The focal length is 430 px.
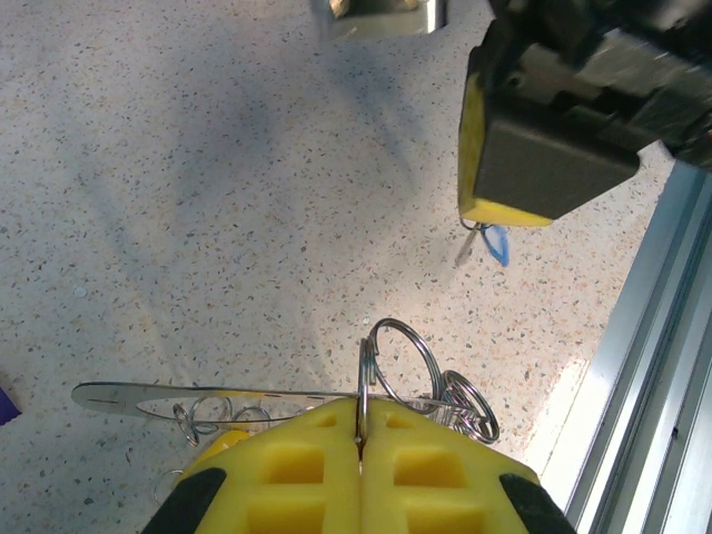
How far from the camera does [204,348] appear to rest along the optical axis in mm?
252

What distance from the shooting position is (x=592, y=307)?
0.28m

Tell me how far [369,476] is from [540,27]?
0.438ft

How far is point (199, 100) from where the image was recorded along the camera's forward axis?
330 mm

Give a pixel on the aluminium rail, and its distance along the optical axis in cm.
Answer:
[656, 356], 27.1 cm

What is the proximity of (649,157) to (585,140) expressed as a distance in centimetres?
25.0

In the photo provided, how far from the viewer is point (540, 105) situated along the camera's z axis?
0.14m

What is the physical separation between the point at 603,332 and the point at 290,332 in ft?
0.64

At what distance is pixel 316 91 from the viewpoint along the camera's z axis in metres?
0.34

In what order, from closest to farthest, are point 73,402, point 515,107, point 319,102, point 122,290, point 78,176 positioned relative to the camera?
point 515,107
point 73,402
point 122,290
point 78,176
point 319,102

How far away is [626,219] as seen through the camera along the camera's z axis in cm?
30.8

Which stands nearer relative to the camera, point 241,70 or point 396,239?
point 396,239

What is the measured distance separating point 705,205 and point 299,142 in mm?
309

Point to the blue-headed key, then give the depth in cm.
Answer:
(496,243), 29.4 cm

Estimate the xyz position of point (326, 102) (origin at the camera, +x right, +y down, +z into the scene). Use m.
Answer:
(-0.023, -0.127, 0.337)

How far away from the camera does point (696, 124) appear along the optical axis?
109 millimetres

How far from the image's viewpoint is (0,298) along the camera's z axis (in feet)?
0.84

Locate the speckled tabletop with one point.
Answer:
(167, 167)

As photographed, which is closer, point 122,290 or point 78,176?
point 122,290

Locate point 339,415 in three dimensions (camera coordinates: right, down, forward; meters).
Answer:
(-0.003, 0.028, 0.082)
